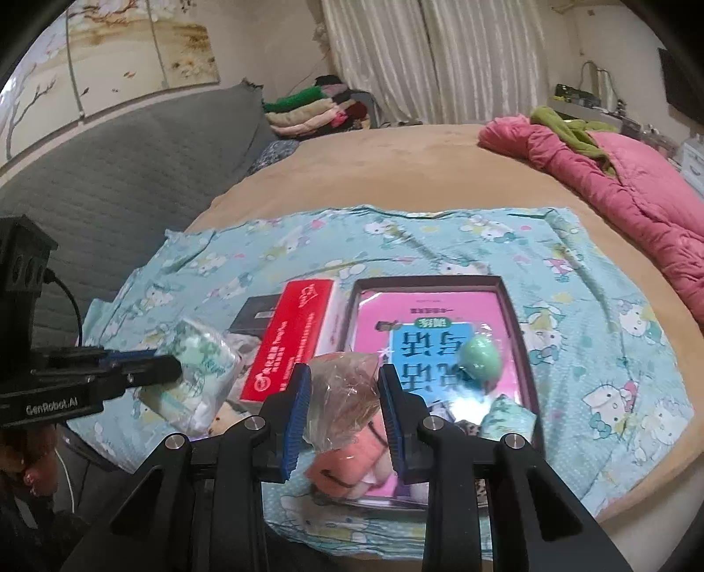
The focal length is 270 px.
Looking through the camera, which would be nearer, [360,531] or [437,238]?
[360,531]

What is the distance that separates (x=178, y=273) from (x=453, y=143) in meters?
1.212

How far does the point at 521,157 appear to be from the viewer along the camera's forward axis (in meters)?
0.776

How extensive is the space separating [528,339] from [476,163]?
0.756 meters

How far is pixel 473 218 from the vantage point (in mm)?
535

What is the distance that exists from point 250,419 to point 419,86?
2.960 metres

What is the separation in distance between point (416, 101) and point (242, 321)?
278.4 cm

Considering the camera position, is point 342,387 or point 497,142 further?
point 497,142

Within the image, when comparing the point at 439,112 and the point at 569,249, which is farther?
the point at 439,112

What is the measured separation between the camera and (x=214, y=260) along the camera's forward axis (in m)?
0.641

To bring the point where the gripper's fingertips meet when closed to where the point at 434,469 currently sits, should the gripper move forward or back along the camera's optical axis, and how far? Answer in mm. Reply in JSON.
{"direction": "back", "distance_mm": 67}

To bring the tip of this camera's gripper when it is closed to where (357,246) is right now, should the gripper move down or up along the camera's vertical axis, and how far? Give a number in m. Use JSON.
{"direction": "up", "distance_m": 0.148}

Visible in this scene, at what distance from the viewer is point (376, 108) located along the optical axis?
86.41 inches

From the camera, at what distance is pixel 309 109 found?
156.0 cm

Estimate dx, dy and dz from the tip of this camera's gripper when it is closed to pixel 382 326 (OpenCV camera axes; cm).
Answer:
(4.7, -0.2, 24.2)

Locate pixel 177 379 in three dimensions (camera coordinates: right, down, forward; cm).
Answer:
(-11.5, 5.3, 15.3)

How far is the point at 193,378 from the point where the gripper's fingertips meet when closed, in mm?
109

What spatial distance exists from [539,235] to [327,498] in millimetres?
592

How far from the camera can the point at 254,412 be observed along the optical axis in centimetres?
25.3

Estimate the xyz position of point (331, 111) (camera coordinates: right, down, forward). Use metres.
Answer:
(-0.111, -1.344, 1.579)

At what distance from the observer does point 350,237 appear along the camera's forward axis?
57.6 centimetres

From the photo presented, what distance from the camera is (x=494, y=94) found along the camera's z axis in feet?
6.064

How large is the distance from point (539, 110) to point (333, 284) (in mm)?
1064

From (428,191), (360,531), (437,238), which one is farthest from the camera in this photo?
(428,191)

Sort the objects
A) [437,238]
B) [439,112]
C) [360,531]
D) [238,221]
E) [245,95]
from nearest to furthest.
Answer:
[360,531] < [437,238] < [238,221] < [245,95] < [439,112]

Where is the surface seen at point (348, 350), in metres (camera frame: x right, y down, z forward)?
(0.002, 0.064, 0.350)

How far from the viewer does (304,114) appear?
5.177ft
